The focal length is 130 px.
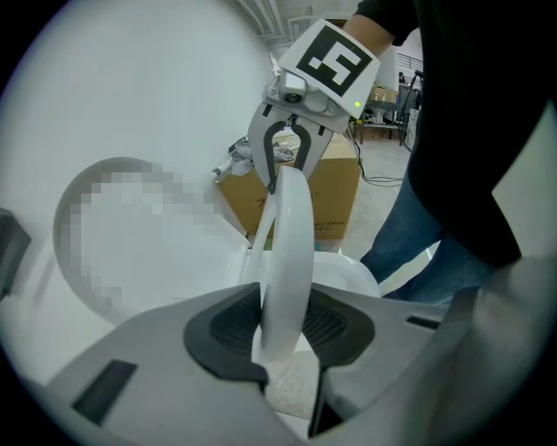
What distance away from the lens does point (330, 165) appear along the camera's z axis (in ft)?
1.853

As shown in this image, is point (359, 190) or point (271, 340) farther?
point (359, 190)

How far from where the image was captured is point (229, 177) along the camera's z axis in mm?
695

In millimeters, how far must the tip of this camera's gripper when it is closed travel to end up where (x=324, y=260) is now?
448

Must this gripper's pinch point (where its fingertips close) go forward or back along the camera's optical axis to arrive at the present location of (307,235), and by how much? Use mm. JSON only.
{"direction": "back", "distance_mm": 28}

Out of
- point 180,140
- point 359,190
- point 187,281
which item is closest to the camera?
point 187,281

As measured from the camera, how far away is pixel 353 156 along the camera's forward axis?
52.3 cm

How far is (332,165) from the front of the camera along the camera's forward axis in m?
0.560

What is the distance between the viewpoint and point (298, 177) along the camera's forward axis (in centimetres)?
11.0

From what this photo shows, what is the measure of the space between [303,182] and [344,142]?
782 millimetres

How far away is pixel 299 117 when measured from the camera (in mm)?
129

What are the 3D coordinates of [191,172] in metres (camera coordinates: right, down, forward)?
(-0.404, -0.238, 0.542)

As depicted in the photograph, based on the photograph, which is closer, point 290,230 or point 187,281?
point 290,230

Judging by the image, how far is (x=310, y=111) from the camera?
0.122m

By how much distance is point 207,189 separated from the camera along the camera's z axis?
668 mm

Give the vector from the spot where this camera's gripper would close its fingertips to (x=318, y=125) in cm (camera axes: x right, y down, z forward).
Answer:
(4.3, -16.9, 2.3)

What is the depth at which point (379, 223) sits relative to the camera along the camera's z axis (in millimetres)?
971

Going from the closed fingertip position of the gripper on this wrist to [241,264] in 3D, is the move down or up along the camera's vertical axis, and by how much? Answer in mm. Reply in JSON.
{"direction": "down", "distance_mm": 111}

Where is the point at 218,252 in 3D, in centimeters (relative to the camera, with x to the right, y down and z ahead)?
(-20.4, 10.7, 42.9)

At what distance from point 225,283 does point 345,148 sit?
0.828m

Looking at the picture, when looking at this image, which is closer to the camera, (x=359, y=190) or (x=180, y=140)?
(x=180, y=140)

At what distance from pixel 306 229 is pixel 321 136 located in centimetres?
12.8

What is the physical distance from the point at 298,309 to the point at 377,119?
134.59 inches

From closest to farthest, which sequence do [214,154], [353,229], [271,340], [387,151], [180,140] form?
[271,340] → [180,140] → [214,154] → [353,229] → [387,151]

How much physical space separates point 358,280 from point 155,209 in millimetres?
683

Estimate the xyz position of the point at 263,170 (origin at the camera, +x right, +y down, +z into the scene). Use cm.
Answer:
(-1.7, -6.7, 16.2)

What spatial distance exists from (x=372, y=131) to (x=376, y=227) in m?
2.589
